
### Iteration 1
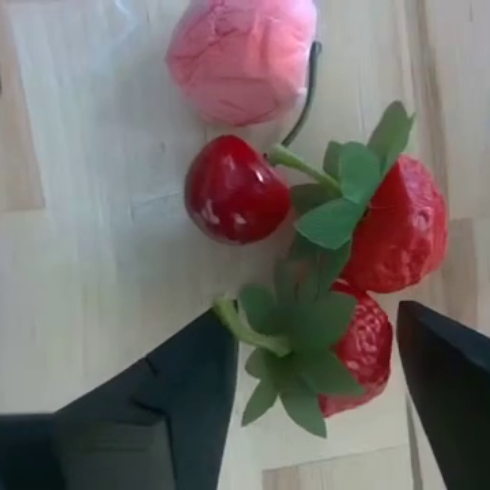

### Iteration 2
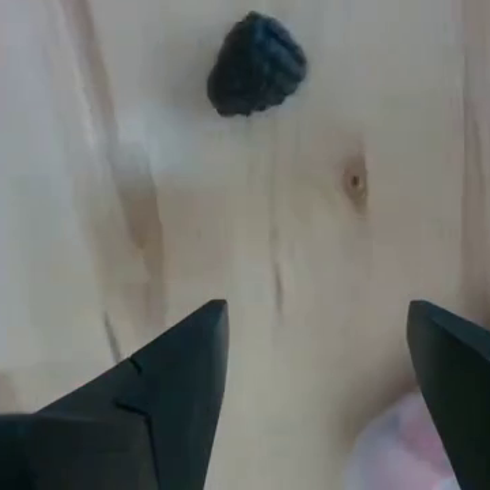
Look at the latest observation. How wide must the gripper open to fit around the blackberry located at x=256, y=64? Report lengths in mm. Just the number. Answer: 28
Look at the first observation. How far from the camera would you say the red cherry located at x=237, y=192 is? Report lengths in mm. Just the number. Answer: 96
